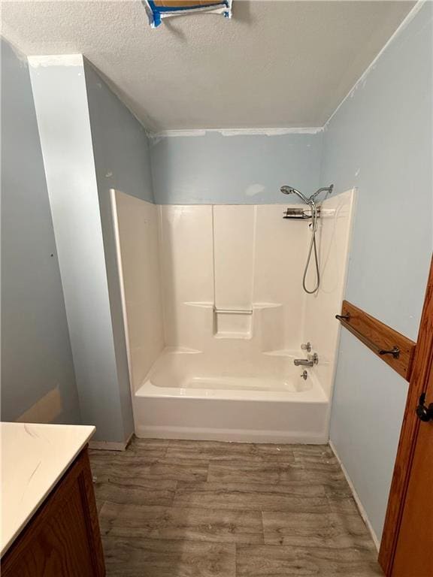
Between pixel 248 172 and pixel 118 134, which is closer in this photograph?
pixel 118 134

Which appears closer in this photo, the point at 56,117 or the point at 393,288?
the point at 393,288

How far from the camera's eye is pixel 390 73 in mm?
1093

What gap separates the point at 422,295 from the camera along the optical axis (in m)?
0.89

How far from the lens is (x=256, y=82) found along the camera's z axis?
4.63ft

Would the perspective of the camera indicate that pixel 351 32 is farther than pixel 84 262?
No

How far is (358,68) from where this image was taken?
1.29 meters

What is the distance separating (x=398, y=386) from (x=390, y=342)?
18 cm

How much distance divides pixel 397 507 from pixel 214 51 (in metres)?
2.20

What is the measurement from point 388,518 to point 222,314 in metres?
1.73

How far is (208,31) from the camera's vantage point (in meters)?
1.05

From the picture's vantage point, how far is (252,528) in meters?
1.26

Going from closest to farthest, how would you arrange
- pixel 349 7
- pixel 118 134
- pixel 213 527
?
pixel 349 7
pixel 213 527
pixel 118 134

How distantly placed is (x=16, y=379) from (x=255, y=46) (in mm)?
1976

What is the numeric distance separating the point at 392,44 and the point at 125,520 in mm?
2683

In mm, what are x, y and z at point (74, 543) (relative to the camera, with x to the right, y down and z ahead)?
(-480, 860, 812)

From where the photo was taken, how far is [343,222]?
1.52 m

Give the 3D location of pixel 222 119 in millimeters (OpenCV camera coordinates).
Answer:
(44, -1321, 1889)

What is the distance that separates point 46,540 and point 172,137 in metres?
2.49

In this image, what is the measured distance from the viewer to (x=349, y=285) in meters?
1.47

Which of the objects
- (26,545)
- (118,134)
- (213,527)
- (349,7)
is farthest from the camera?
(118,134)

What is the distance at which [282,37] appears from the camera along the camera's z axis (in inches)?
42.7

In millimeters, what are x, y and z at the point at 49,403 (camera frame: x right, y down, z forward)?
(-968, 664, 1396)
